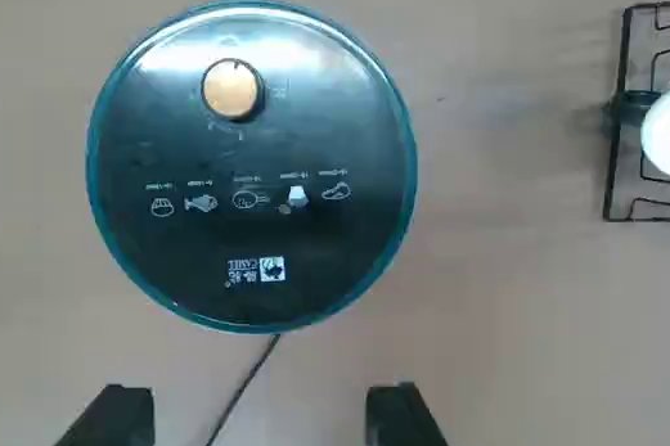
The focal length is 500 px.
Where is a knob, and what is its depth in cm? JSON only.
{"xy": [229, 81], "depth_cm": 28.0}
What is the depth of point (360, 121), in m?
0.301
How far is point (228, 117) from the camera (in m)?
0.286
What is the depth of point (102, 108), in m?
0.307
